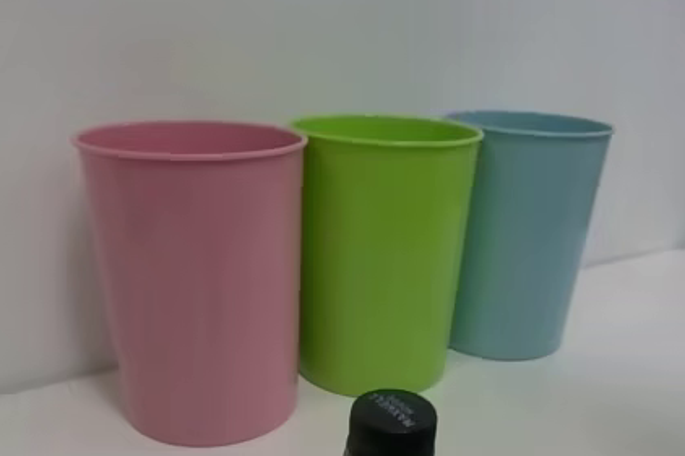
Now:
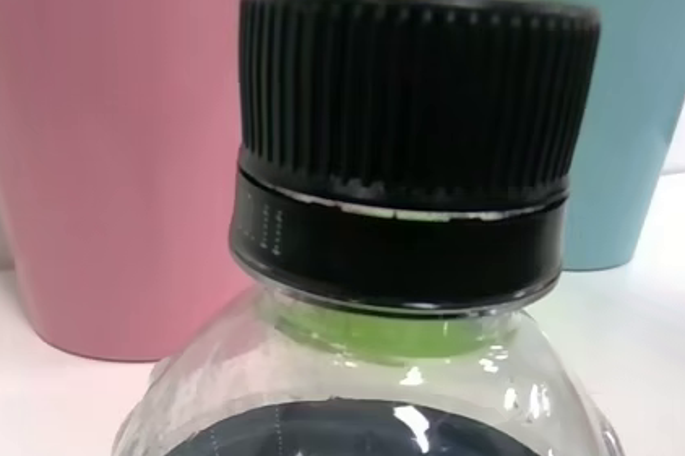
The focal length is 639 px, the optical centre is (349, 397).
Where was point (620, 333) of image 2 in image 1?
[543, 412]
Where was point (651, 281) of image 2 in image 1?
[571, 367]
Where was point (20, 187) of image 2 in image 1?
[137, 336]
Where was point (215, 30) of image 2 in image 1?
[268, 243]
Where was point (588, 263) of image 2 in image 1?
[524, 355]
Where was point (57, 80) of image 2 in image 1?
[172, 279]
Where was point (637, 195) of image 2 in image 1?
[556, 306]
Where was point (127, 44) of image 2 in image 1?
[216, 258]
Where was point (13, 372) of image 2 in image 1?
[125, 455]
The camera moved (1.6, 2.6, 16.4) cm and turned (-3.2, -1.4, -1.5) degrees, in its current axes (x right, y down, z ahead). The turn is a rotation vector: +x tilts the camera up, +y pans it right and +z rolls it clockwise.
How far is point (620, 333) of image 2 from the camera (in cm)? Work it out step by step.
In image 1: (543, 412)
Lens distortion: small
Corrected for the turn = (543, 412) rotated by (3.2, 1.4, 1.5) degrees = (560, 382)
Parallax in x = 560 - 620 = -60 px
Pixels from centre = 560 - 349 = 211 px
Depth = (focal length · move right - pixels from centre · move ahead) / parallax = (639 · 1.6 - 211 · 16.4) / (-60) = (1022.4 - 3460.4) / (-60) = -2438 / (-60) = 40.6 cm
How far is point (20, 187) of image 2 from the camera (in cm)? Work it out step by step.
In image 1: (137, 336)
Lens distortion: small
Corrected for the turn = (137, 336) rotated by (3.2, 1.4, 1.5) degrees = (155, 295)
Parallax in x = 155 - 20 = 135 px
Pixels from centre = 155 - 349 = -194 px
Depth = (focal length · move right - pixels from centre · move ahead) / parallax = (639 · 1.6 - (-194) · 16.4) / 135 = (1022.4 - (-3181.6)) / 135 = 4204 / 135 = 31.1 cm
